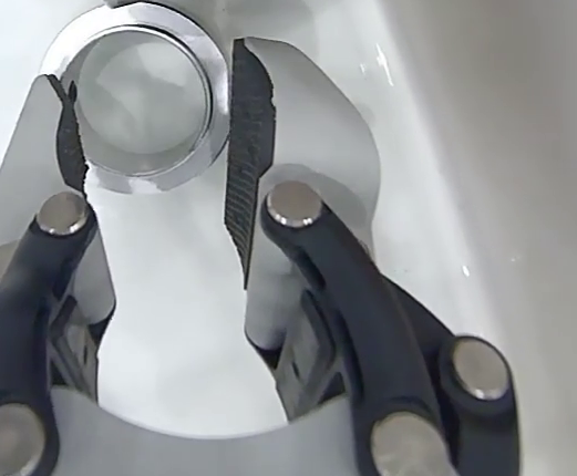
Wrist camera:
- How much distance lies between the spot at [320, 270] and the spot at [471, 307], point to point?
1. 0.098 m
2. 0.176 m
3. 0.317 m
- 1
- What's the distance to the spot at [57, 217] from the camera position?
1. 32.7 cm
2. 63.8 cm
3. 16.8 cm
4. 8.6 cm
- 4
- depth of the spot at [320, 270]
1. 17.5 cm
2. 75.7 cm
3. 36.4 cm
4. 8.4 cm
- 4
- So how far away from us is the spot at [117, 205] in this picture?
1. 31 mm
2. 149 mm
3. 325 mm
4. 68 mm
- 2
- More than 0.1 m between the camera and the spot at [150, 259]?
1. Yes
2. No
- 1
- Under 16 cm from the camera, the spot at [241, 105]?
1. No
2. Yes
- 2
